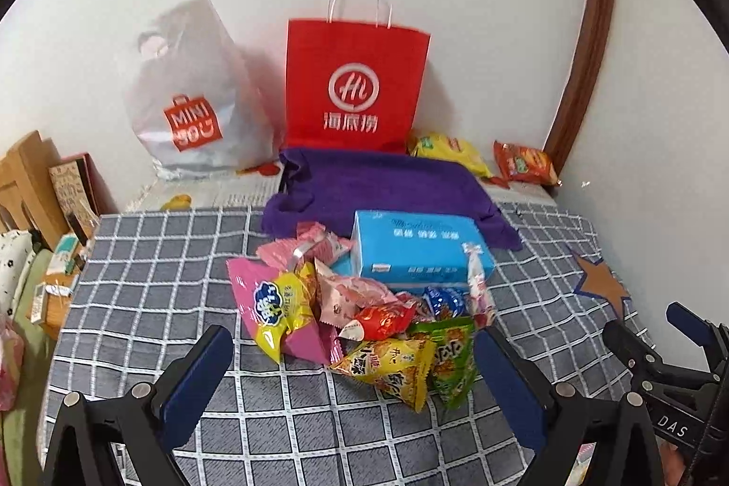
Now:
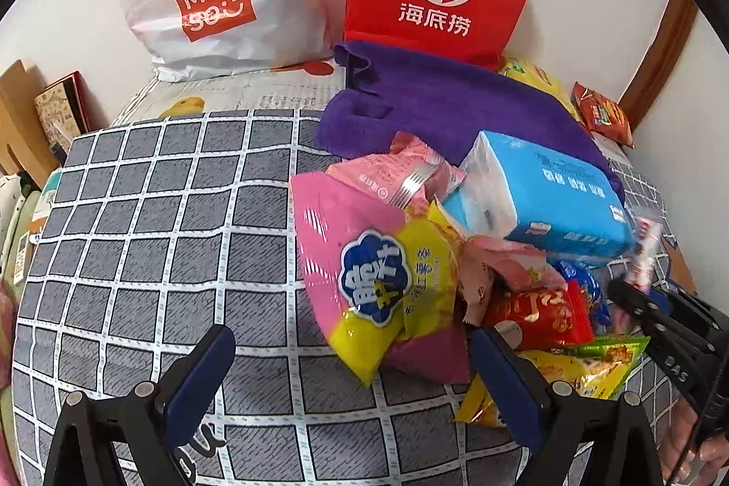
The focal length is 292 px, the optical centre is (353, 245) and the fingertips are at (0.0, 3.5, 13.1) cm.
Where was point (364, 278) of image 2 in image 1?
[265, 304]
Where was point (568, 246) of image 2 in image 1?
[418, 276]
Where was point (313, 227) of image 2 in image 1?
[239, 284]
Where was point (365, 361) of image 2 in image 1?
[272, 347]
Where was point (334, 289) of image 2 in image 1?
[252, 311]
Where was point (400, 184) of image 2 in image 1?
[294, 254]
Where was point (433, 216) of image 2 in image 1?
[303, 270]
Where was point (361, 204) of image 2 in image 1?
[260, 270]
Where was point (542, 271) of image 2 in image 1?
[373, 292]
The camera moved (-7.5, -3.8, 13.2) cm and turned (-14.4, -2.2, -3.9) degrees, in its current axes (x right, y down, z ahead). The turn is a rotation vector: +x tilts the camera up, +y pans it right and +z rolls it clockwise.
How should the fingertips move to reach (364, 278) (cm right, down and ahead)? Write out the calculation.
In image 1: (265, 304)
Lens distortion: too large to triangulate
Depth ~ 11.3 cm
Right of the camera = (x - centre x) * depth / focal length = (364 - 353) * 11.3 / 292 = 0.4 cm
Down from the camera = (y - centre y) * depth / focal length = (278 - 245) * 11.3 / 292 = 1.3 cm
From the fingertips = (right, down, depth) - fingertips = (0.4, 1.3, 11.3) - (0.0, 3.5, 13.1) = (0.4, -2.2, -1.8) cm
Would the fingertips close on that exact spot? no
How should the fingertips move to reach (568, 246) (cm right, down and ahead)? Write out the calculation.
In image 1: (418, 276)
Lens distortion: too large to triangulate
Depth ~ 17.0 cm
Right of the camera ~ 15.7 cm
Down from the camera ~ 0.1 cm
From the fingertips = (right, down, depth) - fingertips = (15.7, 0.1, 17.0) - (0.0, 3.5, 13.1) = (15.7, -3.4, 3.9) cm
Would the fingertips close on that exact spot? no
